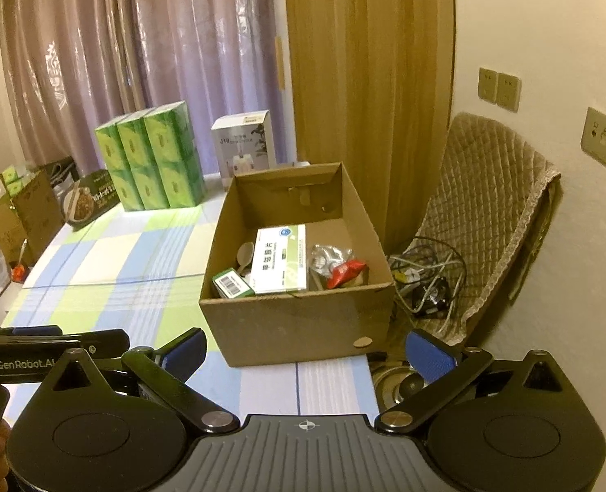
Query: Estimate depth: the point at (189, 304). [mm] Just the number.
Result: 488
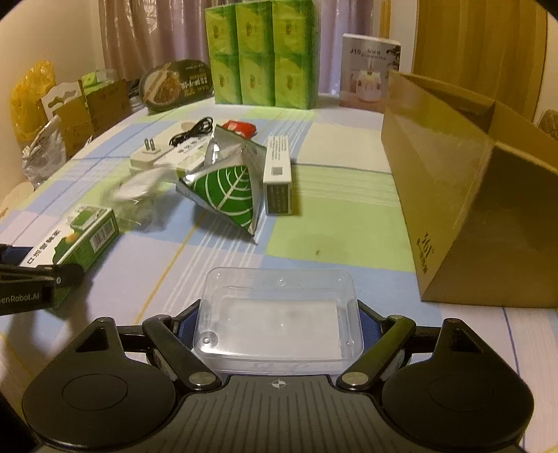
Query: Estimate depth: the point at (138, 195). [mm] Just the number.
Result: 227
